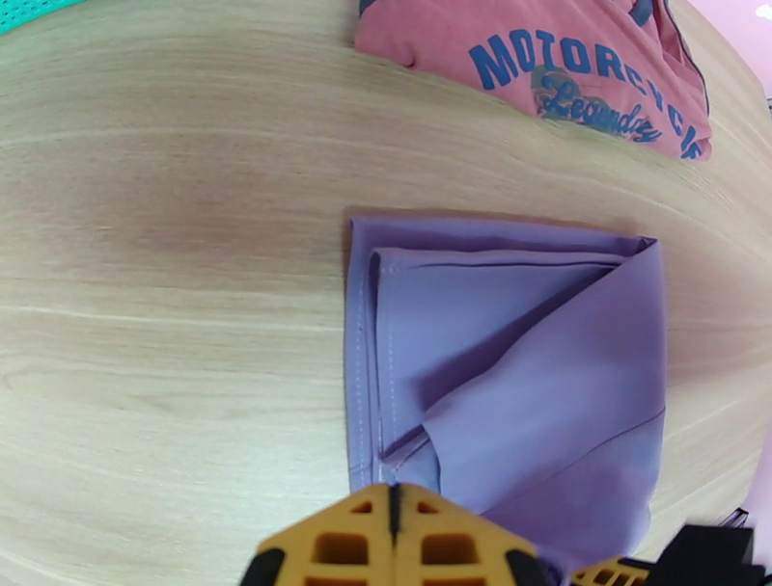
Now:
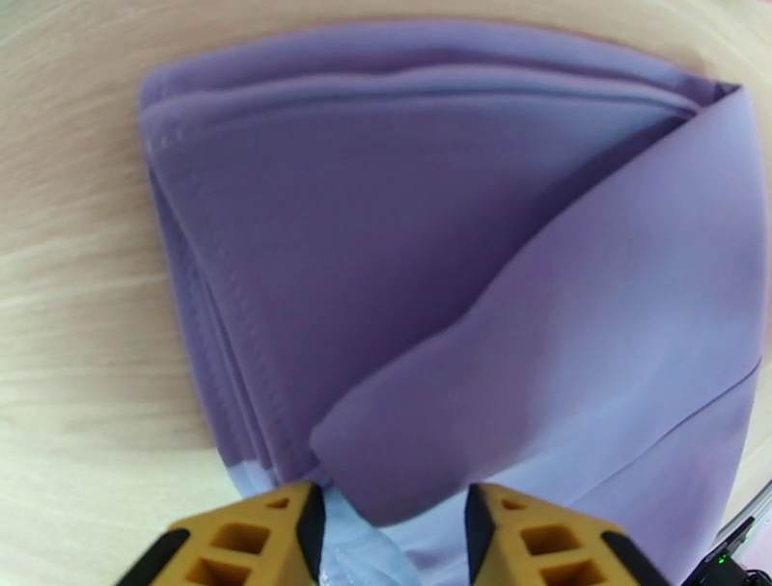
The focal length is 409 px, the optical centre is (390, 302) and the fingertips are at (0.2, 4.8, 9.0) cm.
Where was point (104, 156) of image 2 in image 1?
[310, 254]
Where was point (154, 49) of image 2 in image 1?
[347, 199]
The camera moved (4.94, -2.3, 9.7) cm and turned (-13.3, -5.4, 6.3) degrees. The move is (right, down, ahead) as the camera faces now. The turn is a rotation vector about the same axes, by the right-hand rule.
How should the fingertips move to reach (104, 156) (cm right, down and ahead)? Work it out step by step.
Same point in image 1: (310, 254)
Lens distortion: too large to triangulate
Estimated depth: about 7.7 cm
Right of the camera: about -7.2 cm
Down from the camera: about -3.7 cm
From the fingertips = (right, down, depth) - fingertips = (-7.2, -3.7, 7.7) - (0.2, 4.8, 9.0) = (-7.4, -8.5, -1.3) cm
Is that point where the fingertips would close? no
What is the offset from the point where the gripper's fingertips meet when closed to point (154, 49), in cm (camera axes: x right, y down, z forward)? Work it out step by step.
Same point in image 1: (347, 199)
Lens distortion: too large to triangulate
Estimated depth: about 7.2 cm
Right of the camera: about -6.0 cm
Down from the camera: about -6.4 cm
From the fingertips = (right, down, depth) - fingertips = (-6.0, -6.4, 7.2) - (0.2, 4.8, 9.0) = (-6.2, -11.2, -1.8) cm
Is that point where the fingertips would close? no
